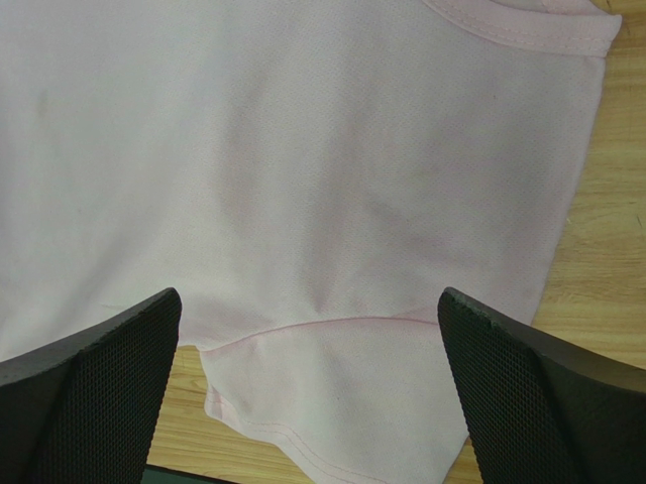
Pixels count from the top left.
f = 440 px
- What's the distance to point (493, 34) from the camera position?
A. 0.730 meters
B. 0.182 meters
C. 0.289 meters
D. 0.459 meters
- B
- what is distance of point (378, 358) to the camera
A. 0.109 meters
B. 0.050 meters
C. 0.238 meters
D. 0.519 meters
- C
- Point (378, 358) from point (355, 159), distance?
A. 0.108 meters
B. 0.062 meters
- A
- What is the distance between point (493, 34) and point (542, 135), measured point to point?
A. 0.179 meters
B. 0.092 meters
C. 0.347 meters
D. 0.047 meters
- D
